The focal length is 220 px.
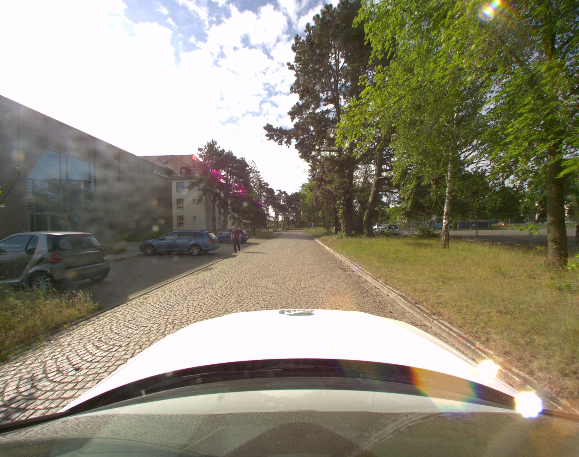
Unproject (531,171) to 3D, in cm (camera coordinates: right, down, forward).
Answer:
(671, -156, 611)

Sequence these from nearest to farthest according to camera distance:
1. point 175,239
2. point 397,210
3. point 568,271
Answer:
point 568,271
point 175,239
point 397,210

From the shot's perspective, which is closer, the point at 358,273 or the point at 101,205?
the point at 358,273

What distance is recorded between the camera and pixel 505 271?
17.2ft

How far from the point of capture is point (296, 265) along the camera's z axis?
8612 mm

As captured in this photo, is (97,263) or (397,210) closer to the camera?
(97,263)

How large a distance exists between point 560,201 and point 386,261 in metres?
4.23

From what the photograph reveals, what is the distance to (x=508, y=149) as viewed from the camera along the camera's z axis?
14.0ft

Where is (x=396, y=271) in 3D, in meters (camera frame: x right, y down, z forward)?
(2.91, 1.23, 6.10)

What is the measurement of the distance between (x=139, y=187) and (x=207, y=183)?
14284 mm

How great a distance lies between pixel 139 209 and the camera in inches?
1021

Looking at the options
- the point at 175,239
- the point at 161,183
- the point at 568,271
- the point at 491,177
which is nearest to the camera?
the point at 568,271

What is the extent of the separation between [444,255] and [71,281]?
11.5m

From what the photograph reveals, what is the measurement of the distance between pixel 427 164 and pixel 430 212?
10.8m

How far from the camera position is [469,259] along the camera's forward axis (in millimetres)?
6656

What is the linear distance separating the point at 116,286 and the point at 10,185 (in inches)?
127

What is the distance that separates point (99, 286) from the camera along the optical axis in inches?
240

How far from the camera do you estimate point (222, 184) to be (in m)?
39.7

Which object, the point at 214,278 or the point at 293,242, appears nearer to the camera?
the point at 214,278

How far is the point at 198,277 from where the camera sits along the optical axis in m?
7.09

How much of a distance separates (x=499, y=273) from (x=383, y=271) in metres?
2.52

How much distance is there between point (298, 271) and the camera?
736 cm

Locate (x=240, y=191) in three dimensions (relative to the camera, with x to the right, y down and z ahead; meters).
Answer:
(-11.80, -7.84, 48.09)
